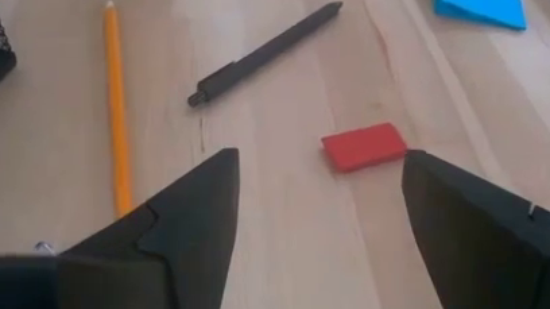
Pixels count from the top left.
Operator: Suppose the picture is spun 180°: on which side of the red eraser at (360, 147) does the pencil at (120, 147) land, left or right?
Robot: Right
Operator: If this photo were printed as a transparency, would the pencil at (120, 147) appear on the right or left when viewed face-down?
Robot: Right
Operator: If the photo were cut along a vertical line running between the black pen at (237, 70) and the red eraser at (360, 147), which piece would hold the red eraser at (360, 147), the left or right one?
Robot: Right
